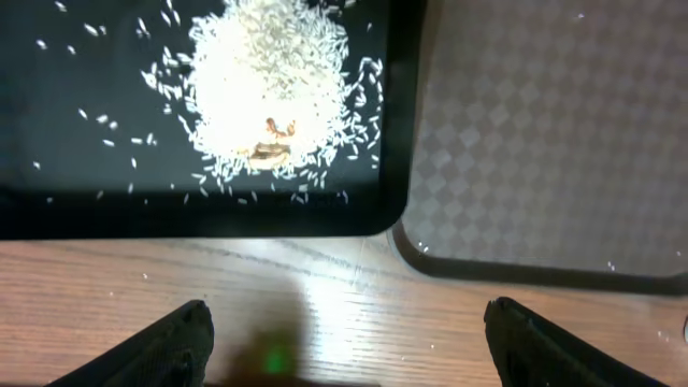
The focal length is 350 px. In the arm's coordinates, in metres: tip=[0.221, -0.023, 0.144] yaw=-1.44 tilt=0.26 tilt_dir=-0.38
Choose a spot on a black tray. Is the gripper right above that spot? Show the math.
Black tray: at (65, 215)
Where the gripper would land: (317, 192)
Offset right in the image ≈ -0.162 m
Offset up in the image ≈ -0.012 m
Image right, in the arm's axes = (cos(yaw), sin(yaw)) = (cos(-1.44), sin(-1.44)) = (0.130, -0.991)
Image up, in the arm's axes = (-sin(yaw), cos(yaw)) = (0.991, 0.130)
Move = offset right × image right + offset up × image up = -0.162 × (0.130, -0.991) + (-0.012) × (0.991, 0.130) = (-0.033, 0.159) m
New position = tip + move = (0.221, -0.023) + (-0.033, 0.159) = (0.188, 0.136) m
Distance to move = √((-0.033)² + 0.159²) = 0.162 m
Lined up (within 0.02 m)? 0.162 ≥ 0.02, so no
